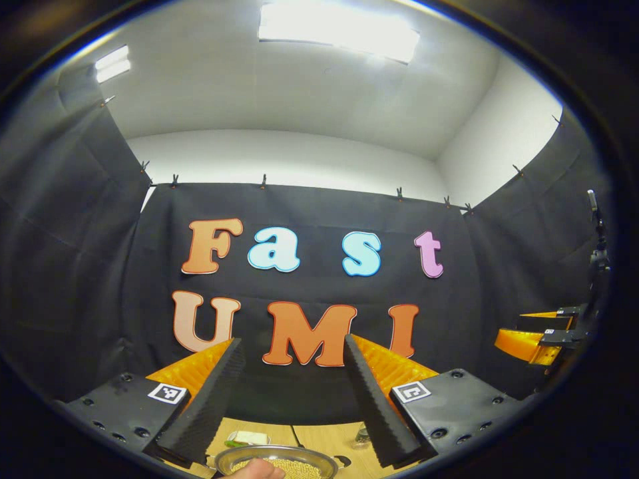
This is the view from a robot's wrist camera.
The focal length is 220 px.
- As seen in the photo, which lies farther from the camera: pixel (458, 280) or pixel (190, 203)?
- Pixel (190, 203) is farther.
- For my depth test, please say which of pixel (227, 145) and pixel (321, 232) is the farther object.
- The more distant is pixel (227, 145).
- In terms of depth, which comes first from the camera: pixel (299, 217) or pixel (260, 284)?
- That's pixel (260, 284).
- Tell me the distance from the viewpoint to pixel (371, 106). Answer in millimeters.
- 2142mm.
